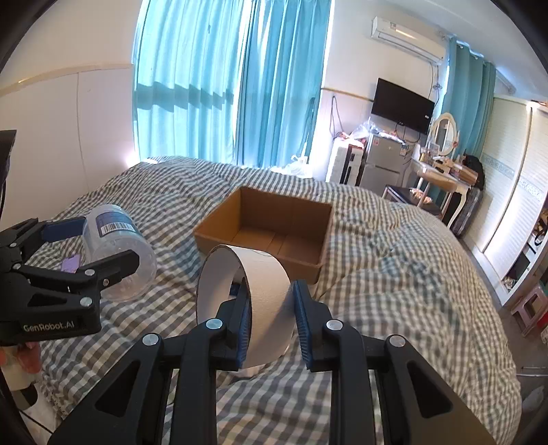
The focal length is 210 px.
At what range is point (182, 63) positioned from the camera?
3.281 feet

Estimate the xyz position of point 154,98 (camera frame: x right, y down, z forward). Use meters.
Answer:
(-0.735, -0.809, 0.961)

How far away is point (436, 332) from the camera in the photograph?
22.9cm

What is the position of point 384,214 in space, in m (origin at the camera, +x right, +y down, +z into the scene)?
(0.380, -0.055, 0.656)

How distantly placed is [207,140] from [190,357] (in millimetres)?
1960

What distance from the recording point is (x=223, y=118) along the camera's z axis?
6.165ft

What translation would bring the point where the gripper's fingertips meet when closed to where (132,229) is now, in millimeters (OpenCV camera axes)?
(-112, -37, 9)

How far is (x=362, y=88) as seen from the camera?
1744mm

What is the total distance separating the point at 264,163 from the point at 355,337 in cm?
263.0

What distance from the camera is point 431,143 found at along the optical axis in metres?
1.75

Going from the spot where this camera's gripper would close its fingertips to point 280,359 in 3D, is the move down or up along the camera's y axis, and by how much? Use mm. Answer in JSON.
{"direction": "down", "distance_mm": 149}

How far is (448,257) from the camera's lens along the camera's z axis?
16.33 inches

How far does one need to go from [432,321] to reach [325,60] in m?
2.50

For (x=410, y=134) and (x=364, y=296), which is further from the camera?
(x=410, y=134)

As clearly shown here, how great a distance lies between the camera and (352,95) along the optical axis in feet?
5.99

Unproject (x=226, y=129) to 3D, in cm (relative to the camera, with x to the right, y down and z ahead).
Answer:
(-50.7, -106.6, 203.1)

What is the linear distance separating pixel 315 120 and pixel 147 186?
207.7 cm

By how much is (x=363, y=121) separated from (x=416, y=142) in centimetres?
70.3

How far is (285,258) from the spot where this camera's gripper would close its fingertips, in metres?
0.18

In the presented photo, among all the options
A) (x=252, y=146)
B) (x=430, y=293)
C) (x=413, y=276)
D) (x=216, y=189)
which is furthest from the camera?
(x=252, y=146)

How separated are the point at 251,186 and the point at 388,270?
0.50m

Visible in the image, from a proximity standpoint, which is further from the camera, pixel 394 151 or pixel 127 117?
pixel 394 151

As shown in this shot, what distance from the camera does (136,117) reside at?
0.81 m

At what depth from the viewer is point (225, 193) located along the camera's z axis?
662 mm

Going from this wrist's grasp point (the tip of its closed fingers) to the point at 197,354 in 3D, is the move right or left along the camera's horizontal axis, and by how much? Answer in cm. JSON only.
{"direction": "left", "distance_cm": 2.7}

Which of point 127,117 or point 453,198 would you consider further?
point 453,198

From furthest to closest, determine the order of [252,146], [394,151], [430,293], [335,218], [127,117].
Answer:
[252,146]
[394,151]
[127,117]
[335,218]
[430,293]
